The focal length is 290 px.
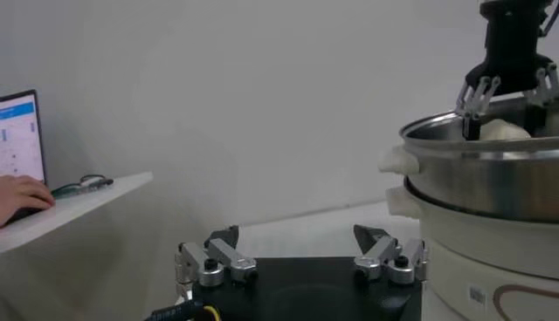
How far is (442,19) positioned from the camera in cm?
64.4

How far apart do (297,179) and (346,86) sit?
261mm

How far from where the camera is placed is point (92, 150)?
0.797m

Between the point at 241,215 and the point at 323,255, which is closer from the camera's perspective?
the point at 323,255

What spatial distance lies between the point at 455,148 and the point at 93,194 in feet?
1.967

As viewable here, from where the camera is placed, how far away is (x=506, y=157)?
241 millimetres

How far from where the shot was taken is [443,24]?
2.119ft

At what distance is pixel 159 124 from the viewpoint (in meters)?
0.762

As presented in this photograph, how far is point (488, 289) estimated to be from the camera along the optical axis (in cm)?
28.4

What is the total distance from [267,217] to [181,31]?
1.714 feet

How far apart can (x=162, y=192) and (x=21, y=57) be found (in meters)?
0.513

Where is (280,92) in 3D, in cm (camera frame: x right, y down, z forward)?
(0.3, -17.9, 71.5)

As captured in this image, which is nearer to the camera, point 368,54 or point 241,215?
point 368,54

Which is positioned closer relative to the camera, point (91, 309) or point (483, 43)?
point (483, 43)

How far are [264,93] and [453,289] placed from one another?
56.0 cm

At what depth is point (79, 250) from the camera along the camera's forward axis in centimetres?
86.8

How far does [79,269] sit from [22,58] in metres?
0.624

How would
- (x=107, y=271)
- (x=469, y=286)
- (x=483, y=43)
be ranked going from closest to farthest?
(x=469, y=286) < (x=483, y=43) < (x=107, y=271)

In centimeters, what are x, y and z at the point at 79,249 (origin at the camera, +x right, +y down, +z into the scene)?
(-61.0, 25.7, 86.8)

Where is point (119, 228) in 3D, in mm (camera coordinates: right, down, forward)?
(-470, 184, 838)

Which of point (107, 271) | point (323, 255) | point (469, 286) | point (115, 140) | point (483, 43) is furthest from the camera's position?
point (107, 271)

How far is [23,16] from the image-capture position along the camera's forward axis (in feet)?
2.416

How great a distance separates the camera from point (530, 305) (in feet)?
0.848
